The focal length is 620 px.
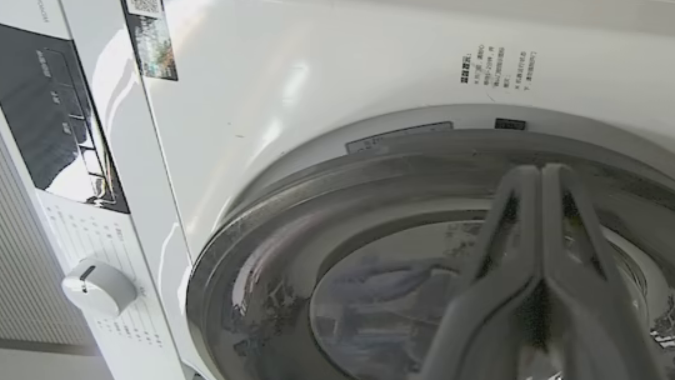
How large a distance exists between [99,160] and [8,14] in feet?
0.389

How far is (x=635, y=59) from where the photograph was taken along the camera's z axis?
34.5 centimetres

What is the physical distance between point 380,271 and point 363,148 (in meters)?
0.161

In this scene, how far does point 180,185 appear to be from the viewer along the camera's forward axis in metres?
0.512

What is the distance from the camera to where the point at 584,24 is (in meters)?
0.347

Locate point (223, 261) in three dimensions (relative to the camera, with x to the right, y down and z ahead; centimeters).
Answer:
(-7.6, 4.8, 48.8)

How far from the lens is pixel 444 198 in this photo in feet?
1.369

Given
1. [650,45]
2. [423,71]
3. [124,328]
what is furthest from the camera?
[124,328]

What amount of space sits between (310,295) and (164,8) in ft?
0.874

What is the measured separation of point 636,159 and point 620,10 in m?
0.103

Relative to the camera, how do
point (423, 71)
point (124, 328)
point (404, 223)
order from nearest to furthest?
point (423, 71), point (404, 223), point (124, 328)

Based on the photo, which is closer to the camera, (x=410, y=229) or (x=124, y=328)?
(x=410, y=229)

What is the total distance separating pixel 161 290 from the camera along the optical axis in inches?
24.04

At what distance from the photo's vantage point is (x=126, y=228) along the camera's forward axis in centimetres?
56.2

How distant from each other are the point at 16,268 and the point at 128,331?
171.7cm

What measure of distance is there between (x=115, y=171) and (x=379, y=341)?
27.6 centimetres

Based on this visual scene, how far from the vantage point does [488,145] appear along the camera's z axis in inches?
14.76

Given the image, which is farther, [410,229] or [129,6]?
[410,229]

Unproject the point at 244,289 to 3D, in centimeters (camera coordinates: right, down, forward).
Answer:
(-6.5, 7.2, 52.2)

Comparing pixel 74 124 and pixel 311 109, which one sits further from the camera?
pixel 74 124

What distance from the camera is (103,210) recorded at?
55.7 cm

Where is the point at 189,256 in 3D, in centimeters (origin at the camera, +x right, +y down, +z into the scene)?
(-11.3, 5.1, 56.6)

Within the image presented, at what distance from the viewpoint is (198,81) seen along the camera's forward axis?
43.8cm
